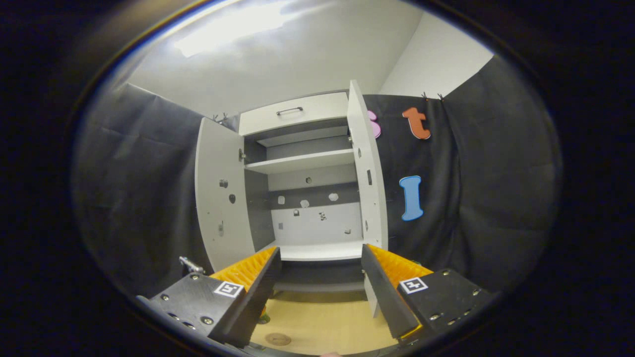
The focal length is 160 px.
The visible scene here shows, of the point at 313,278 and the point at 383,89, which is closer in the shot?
the point at 313,278

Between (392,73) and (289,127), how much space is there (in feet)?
7.407

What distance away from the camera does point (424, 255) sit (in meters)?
0.833

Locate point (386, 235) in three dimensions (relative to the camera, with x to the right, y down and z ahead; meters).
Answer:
(0.144, 0.127, 0.294)

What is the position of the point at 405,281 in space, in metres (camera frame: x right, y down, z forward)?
(0.053, 0.068, 0.068)

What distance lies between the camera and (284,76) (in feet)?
5.829

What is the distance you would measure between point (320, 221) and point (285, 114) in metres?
0.640

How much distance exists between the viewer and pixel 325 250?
69.2cm

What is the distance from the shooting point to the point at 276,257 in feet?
0.455

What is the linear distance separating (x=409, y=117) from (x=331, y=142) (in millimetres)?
630

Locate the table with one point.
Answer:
(322, 322)

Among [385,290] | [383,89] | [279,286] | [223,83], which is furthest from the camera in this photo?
[383,89]

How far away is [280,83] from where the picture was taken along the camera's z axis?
1920 millimetres

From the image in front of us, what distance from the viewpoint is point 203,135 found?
1.210ft

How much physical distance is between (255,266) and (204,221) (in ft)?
1.169

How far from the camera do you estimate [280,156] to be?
2.920 feet

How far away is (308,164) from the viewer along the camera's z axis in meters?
0.728

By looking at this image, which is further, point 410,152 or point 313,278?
point 410,152
